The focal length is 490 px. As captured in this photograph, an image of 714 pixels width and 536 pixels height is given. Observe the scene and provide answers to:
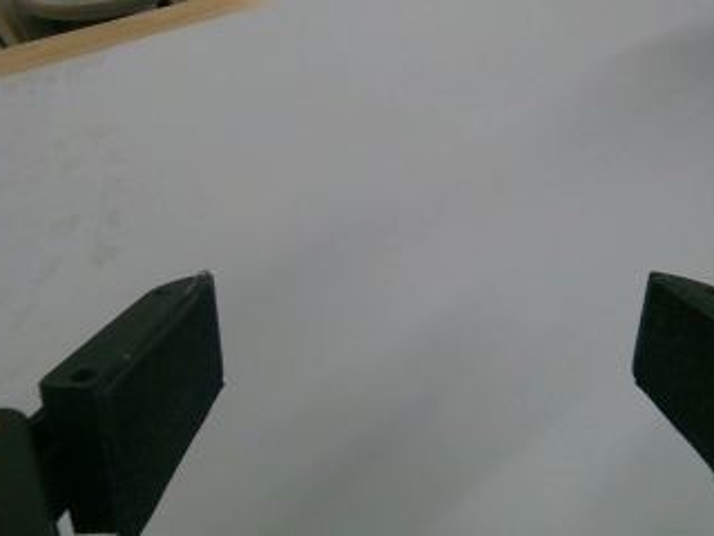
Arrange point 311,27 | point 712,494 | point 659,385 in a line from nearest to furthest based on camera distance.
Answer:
1. point 659,385
2. point 712,494
3. point 311,27

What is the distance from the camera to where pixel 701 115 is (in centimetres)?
25.7

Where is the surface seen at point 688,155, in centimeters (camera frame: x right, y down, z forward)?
(16.8, -5.7, 23.7)

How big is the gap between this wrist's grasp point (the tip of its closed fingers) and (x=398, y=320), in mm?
73

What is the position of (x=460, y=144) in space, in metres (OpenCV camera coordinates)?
(0.054, -0.064, 0.249)

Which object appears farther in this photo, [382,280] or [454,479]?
[382,280]

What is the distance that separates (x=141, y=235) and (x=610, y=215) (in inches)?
8.28

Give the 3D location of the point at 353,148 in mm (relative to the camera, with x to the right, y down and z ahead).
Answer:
(-2, -61, 250)

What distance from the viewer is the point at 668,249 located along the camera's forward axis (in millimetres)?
201

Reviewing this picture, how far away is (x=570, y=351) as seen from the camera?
17.3 centimetres

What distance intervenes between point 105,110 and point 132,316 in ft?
0.804

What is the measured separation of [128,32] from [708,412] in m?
0.431

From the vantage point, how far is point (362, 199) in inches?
8.92

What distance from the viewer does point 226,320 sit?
189 millimetres

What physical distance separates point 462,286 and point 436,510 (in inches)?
3.32

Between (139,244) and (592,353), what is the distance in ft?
0.624

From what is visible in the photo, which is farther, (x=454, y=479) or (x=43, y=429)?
(x=454, y=479)

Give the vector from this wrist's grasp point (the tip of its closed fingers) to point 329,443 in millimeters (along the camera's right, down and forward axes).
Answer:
(-23, 49, 44)

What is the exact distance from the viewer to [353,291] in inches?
7.65

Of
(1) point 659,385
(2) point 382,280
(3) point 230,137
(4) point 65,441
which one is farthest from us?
(3) point 230,137

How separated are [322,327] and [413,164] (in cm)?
10.2

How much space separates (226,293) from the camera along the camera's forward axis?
0.197m

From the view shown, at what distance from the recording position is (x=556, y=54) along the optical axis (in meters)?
0.300

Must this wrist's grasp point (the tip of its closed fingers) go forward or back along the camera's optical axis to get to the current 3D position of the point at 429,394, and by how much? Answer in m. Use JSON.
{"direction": "forward", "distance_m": 0.052}

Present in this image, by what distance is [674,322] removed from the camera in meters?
0.083

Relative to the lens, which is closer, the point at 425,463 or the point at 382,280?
the point at 425,463

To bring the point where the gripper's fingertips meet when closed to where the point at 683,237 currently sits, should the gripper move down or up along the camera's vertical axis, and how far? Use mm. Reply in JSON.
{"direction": "up", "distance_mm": 21}
